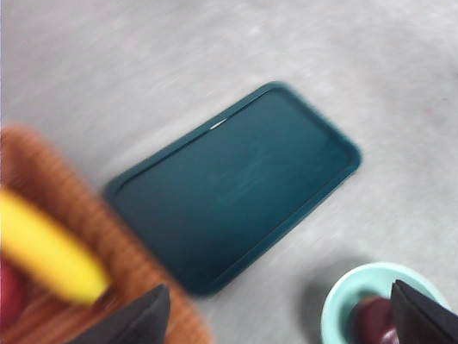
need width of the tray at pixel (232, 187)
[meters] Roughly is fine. roughly 0.17 m
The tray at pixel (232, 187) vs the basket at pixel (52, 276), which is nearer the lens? The basket, by the look of it.
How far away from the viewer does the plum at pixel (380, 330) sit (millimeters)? Close to 342 mm.
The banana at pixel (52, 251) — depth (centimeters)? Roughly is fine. Depth: 33 cm.
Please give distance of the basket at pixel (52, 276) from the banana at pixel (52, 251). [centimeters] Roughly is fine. Around 2 cm, point to point.
